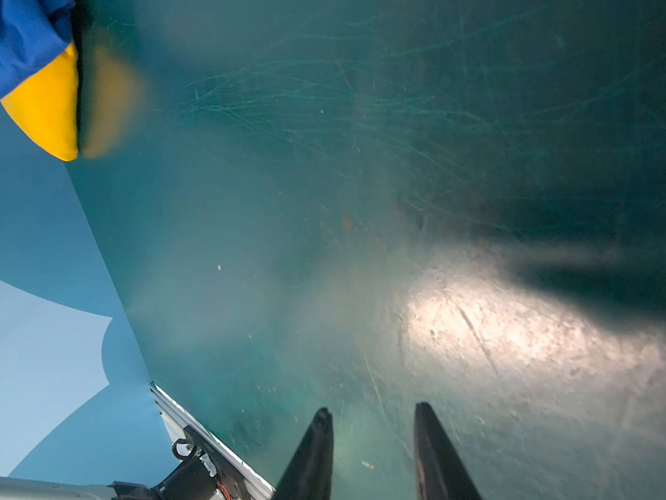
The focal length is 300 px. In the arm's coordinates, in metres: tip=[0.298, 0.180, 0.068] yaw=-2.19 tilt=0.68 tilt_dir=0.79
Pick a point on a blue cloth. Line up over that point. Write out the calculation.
Blue cloth: pixel (8, 50)
Going straight down, the gripper lands at: (443, 336)
Error right in the image ≈ -0.404 m
Error up in the image ≈ 0.143 m
Image right, in the arm's axes = (cos(yaw), sin(yaw)) = (cos(-2.19), sin(-2.19)) = (-0.580, -0.814)
Image up, in the arm's axes = (-sin(yaw), cos(yaw)) = (0.814, -0.580)
Move = error right × image right + error up × image up = -0.404 × (-0.580, -0.814) + 0.143 × (0.814, -0.580) = (0.351, 0.246) m
New position = tip + move = (0.298, 0.180) + (0.351, 0.246) = (0.649, 0.426) m
Distance to move = √(0.351² + 0.246²) = 0.429 m
Already lined up (within 0.02 m)? 0.429 ≥ 0.02, so no
